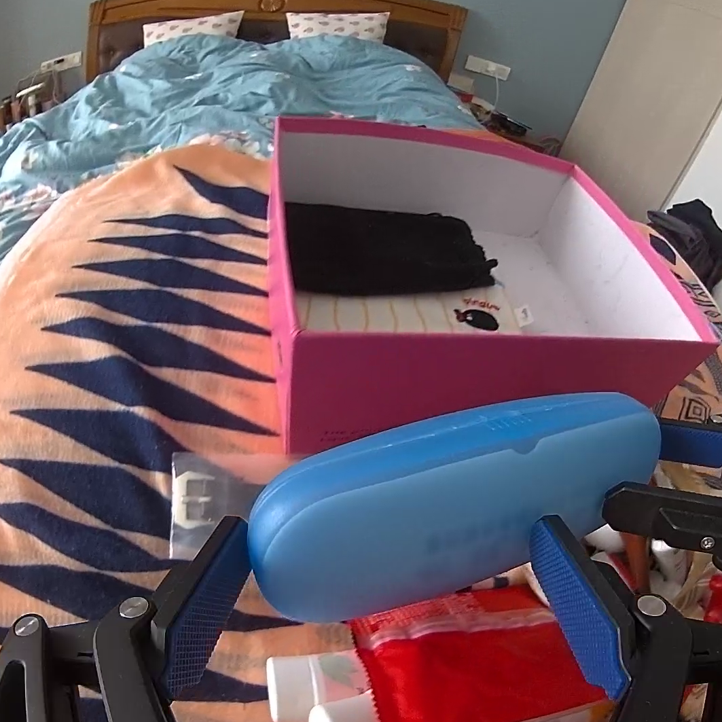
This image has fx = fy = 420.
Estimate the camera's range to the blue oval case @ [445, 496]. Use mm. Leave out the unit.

104

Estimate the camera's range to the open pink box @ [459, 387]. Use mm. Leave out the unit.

200

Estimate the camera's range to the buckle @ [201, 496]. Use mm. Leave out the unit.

202

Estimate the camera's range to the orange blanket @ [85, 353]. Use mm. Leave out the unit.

230

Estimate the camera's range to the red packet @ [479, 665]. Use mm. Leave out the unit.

140

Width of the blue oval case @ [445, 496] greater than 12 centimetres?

no

